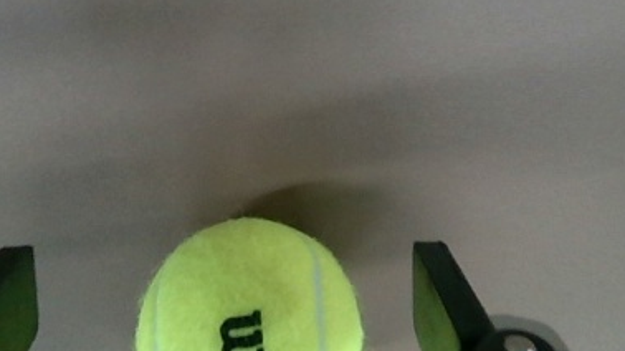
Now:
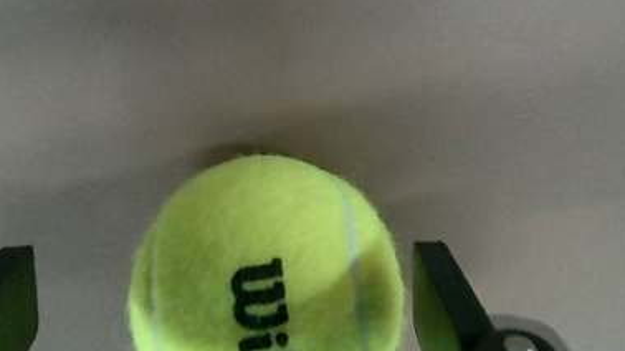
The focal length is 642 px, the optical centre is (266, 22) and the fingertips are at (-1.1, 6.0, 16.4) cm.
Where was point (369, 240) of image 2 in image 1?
[333, 294]
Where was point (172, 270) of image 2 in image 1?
[172, 320]
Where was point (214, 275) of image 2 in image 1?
[205, 325]
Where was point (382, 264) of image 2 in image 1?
[343, 313]
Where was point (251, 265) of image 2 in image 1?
[235, 316]
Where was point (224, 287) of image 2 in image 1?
[213, 334]
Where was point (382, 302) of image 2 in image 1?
[342, 345]
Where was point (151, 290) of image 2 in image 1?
[154, 334]
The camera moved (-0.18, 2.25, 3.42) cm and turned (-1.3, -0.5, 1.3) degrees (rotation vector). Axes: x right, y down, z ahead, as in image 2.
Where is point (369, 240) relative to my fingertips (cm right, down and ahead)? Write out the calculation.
Same point in image 1: (333, 294)
Lens distortion: small
With the camera's turn undone = (333, 294) rotated by (1.3, 0.5, -1.3) degrees = (344, 276)
Parallax in y = 276 − 240 = 36 px
Pixels from centre = 276 − 22 = 254 px
Depth = (focal length × move down − pixels from centre × move ahead) / parallax = (642 × 2.25 − 254 × 3.42) / 36 = (1444.5 − 868.68) / 36 = 575.82 / 36 = 16.0 cm
Right of the camera = (x − centre x) × depth / focal length = (369 − 266) × 16.0 / 642 = 2.6 cm
Down from the camera = (y − centre y) × depth / focal length = (240 − 22) × 16.0 / 642 = 5.4 cm
Offset = (right, down, depth) − fingertips = (2.6, 5.4, 16.0) − (-1.1, 6.0, 16.4) = (3.7, -0.6, -0.4) cm
Between the fingers? maybe
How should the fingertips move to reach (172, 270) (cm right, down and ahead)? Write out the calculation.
Same point in image 1: (172, 320)
Lens distortion: small
With the camera's turn undone = (172, 320) rotated by (1.3, 0.5, -1.3) degrees = (185, 304)
Parallax in y = 304 − 270 = 34 px
Pixels from centre = 304 − 22 = 282 px
Depth = (focal length × move down − pixels from centre × move ahead) / parallax = (642 × 2.25 − 282 × 3.42) / 34 = (1444.5 − 964.44) / 34 = 480.06 / 34 = 14.1 cm
Right of the camera = (x − centre x) × depth / focal length = (172 − 266) × 14.1 / 642 = -2.1 cm
Down from the camera = (y − centre y) × depth / focal length = (270 − 22) × 14.1 / 642 = 5.4 cm
Offset = (right, down, depth) − fingertips = (-2.1, 5.4, 14.1) − (-1.1, 6.0, 16.4) = (-1.0, -0.6, -2.3) cm
Between the fingers? yes
